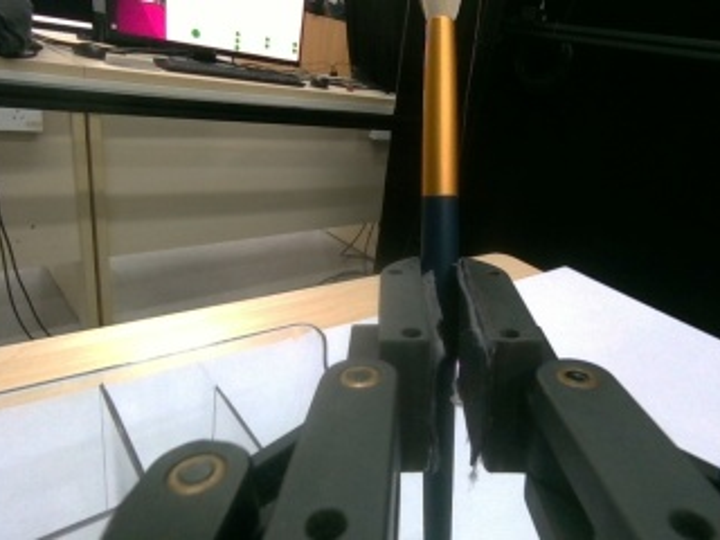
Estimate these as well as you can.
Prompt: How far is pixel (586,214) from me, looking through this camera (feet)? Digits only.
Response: 4

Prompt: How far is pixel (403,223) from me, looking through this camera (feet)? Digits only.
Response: 5

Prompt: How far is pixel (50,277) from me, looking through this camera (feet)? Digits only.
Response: 5

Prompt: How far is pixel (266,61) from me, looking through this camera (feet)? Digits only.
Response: 6

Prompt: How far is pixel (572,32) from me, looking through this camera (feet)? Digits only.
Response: 4

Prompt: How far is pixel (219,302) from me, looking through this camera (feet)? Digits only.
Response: 6

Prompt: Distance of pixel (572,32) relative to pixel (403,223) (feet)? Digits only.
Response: 2

